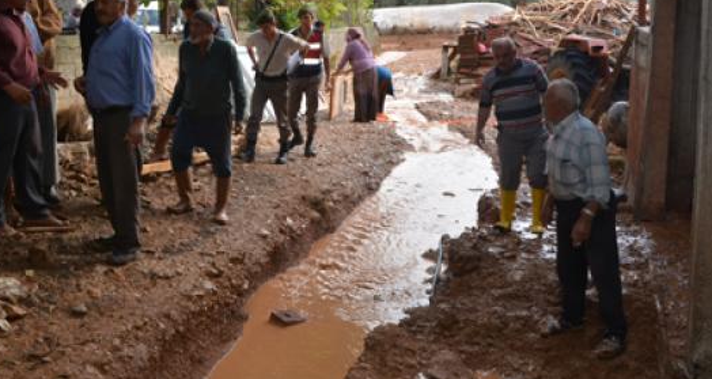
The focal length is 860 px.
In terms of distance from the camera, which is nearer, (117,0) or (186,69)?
(117,0)

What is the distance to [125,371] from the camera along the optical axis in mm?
4506

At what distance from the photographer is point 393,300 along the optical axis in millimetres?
6511

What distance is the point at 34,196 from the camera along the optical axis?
6.22 meters

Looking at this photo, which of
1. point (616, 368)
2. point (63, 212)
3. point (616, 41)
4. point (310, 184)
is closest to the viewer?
point (616, 368)

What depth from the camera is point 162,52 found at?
39.3 ft

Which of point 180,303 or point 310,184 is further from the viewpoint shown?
point 310,184

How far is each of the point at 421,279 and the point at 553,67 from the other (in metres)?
5.57

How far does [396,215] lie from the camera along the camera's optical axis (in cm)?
906

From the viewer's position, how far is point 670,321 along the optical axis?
4.57m

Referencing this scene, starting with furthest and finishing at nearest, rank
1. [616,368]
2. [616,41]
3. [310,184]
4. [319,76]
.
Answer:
[616,41], [319,76], [310,184], [616,368]

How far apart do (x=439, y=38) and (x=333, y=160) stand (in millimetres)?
21657

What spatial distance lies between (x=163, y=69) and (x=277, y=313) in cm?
675

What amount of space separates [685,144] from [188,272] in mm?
3919

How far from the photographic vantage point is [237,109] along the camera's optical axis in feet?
23.2

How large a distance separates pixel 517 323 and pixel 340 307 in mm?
1474

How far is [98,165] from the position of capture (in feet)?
19.3

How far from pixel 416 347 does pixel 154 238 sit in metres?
2.27

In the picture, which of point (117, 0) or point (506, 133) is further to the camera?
point (506, 133)

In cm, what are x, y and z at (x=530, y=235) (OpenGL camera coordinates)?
(139, -37, -703)

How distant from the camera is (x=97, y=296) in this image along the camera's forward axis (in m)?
5.15

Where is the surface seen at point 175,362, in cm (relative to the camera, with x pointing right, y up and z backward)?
(-108, -103, -511)

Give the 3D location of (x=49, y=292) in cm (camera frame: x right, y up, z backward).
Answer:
(-184, -62, -510)
